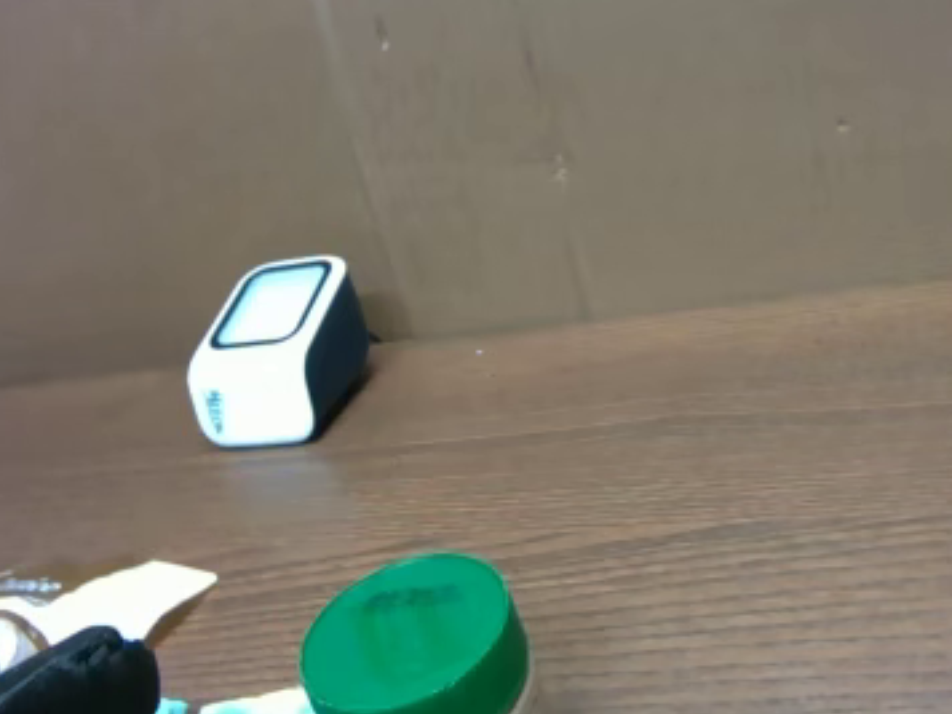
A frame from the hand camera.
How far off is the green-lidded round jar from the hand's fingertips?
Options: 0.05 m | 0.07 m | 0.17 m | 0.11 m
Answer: 0.17 m
